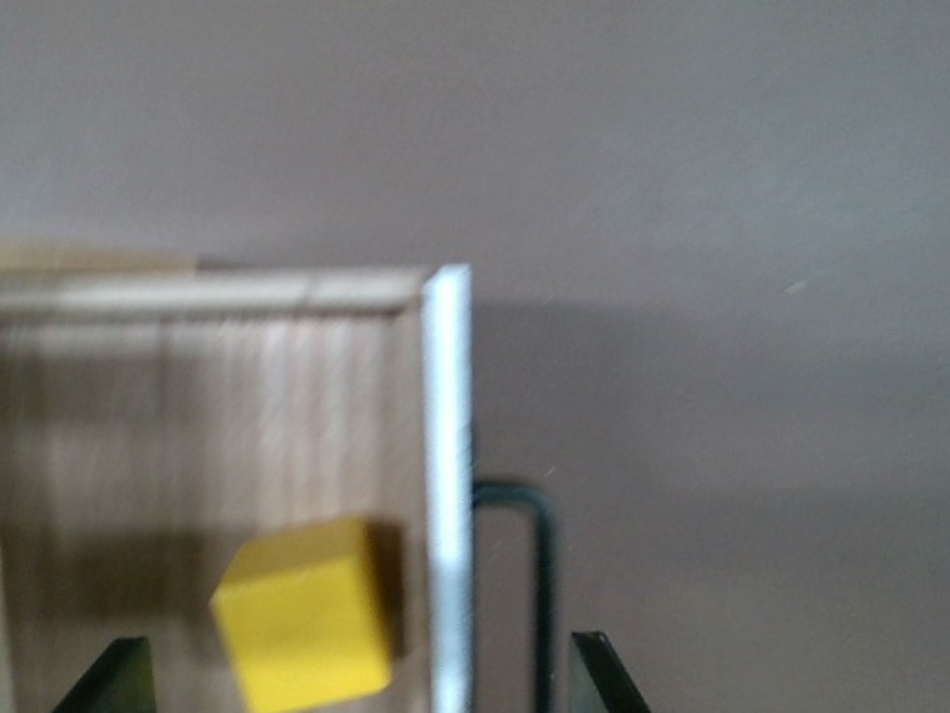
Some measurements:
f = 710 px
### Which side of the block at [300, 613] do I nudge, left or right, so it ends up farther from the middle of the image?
Right.

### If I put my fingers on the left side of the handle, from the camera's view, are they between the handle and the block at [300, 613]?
Yes.

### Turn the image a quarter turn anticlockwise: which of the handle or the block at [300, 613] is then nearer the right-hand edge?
The block.

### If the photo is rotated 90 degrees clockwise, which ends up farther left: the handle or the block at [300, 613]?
The block.

